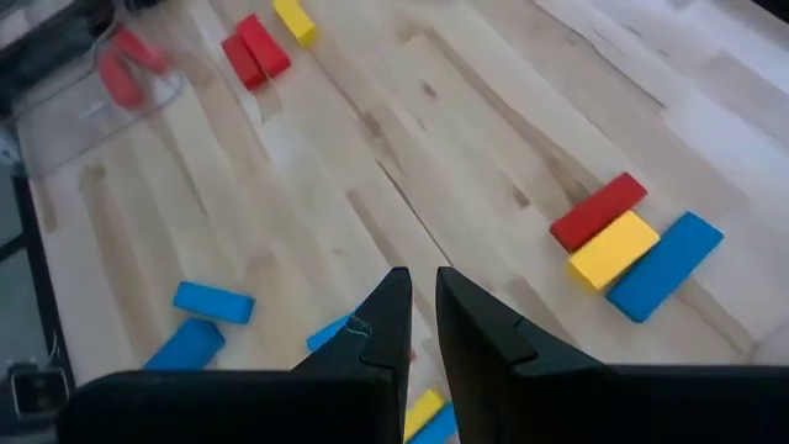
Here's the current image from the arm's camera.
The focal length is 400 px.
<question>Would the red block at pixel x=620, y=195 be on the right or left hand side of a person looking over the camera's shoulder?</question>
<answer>Right</answer>
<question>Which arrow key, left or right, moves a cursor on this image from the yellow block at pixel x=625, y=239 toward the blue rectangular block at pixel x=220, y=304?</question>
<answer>Left</answer>
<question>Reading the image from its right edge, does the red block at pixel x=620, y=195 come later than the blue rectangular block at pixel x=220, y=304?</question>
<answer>No</answer>
